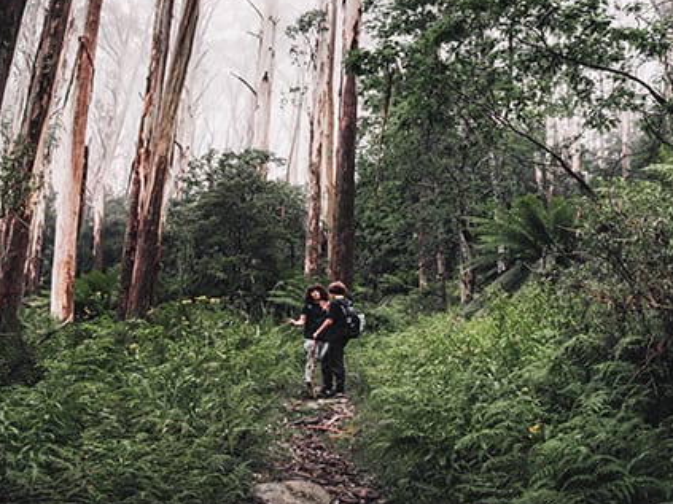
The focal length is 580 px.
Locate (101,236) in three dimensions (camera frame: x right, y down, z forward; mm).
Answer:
(-8266, -559, 21164)

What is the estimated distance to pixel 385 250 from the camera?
17345 millimetres

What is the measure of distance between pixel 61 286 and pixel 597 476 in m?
9.39

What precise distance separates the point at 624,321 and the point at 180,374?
3.78 metres

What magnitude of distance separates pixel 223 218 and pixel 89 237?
1280cm

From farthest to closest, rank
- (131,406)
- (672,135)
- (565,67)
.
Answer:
(565,67) → (672,135) → (131,406)

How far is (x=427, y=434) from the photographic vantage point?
3.91m

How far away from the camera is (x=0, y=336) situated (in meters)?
4.77

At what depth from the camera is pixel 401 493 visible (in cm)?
360

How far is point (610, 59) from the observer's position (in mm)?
5607

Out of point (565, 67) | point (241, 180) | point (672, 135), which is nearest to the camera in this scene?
point (672, 135)

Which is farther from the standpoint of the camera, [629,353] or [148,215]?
[148,215]

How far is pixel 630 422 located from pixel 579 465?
503 mm

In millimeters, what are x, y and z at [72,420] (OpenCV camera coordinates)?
(-1719, 1104, 3925)

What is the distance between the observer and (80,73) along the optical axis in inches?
381

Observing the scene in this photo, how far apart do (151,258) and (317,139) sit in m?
10.1

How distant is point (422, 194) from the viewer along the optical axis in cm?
1414

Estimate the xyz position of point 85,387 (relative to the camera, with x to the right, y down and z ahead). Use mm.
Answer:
(-1821, 985, 4366)

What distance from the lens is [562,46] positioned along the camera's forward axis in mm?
5705

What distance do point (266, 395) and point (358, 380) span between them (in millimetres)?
1626

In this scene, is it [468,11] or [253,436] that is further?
[468,11]

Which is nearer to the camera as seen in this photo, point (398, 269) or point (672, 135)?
point (672, 135)

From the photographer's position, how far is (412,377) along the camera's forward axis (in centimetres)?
577
